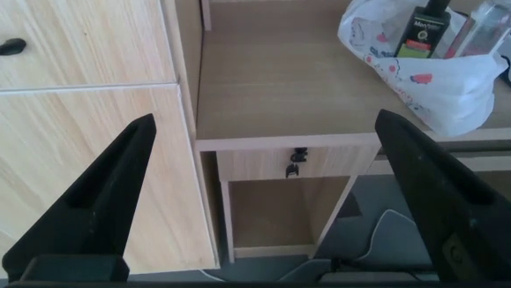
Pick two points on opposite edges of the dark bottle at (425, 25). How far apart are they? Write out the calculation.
True span ~ 6.6 cm
Opposite edges: (410, 17), (442, 35)
Span in the image = sqrt((442 - 410)**2 + (35 - 17)**2) = 37 px
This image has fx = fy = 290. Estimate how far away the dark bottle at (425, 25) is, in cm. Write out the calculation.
Distance = focal length * true span / span in the image = 290 * 6.6 / 37 = 51.7 cm
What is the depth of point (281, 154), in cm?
51.0
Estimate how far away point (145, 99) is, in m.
0.393
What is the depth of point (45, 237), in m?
0.073
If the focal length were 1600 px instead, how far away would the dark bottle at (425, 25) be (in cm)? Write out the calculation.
Distance = focal length * true span / span in the image = 1600 * 6.6 / 37 = 285.4 cm
